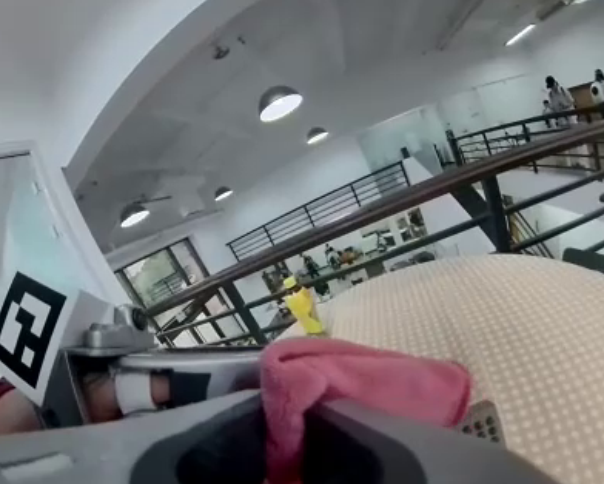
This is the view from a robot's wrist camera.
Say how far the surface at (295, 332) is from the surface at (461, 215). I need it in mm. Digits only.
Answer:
4125
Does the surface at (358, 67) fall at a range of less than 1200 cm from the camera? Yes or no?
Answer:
yes
